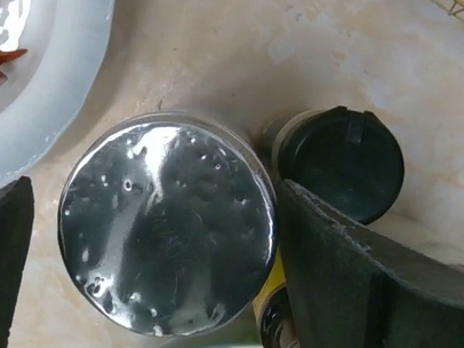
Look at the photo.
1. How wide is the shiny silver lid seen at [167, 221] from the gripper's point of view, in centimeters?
It measures about 5.6 cm.
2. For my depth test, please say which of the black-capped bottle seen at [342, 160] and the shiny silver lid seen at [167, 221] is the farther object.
Farther: the black-capped bottle
